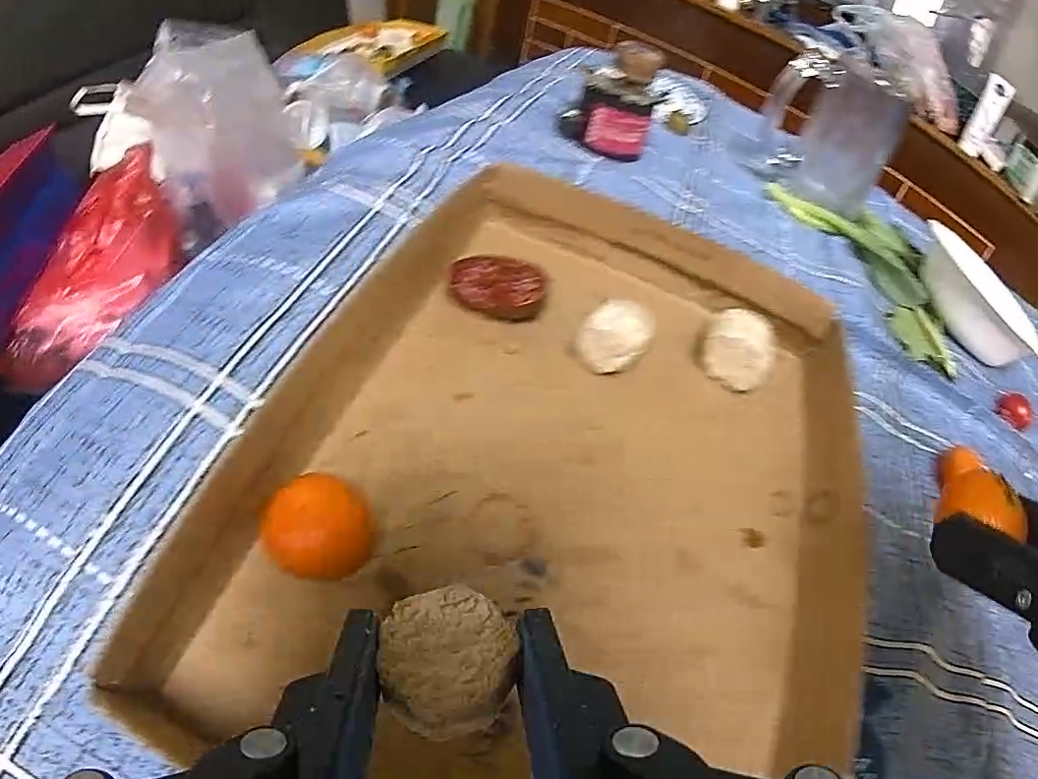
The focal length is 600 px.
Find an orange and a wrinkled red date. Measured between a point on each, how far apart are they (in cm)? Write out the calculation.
Orange: pixel (317, 532), depth ≈ 17.0 cm
Wrinkled red date: pixel (503, 287), depth ≈ 24.9 cm
Gap in the image plane ≈ 11.3 cm
Depth gap = 24.9 − 17.0 = 7.9 cm
Distance = √(gap in the image plane² + depth gap²) = √(11.3² + 7.9²) = 13.8 cm
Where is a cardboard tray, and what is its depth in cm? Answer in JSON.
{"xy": [684, 522], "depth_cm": 21.7}
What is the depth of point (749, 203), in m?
0.398
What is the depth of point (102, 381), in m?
0.207
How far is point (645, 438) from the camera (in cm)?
23.7
